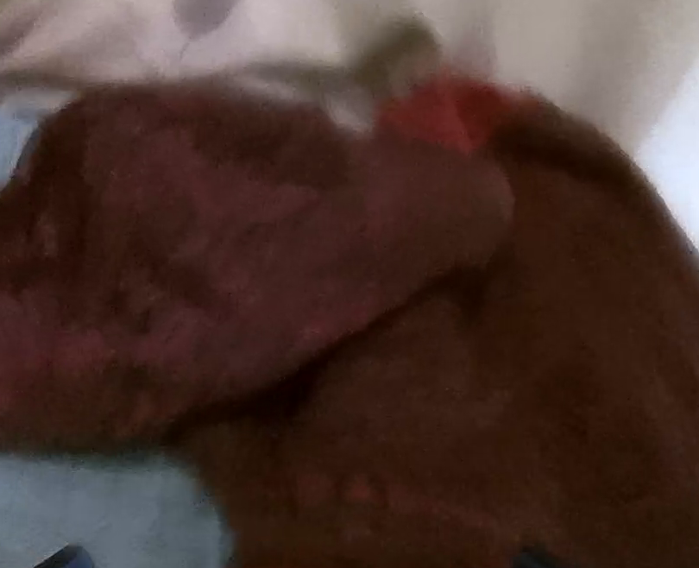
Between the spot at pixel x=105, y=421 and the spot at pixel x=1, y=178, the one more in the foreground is the spot at pixel x=105, y=421.
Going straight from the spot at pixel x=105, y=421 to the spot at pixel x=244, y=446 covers 4.7 centimeters.
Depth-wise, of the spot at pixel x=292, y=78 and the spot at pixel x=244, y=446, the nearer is the spot at pixel x=244, y=446.
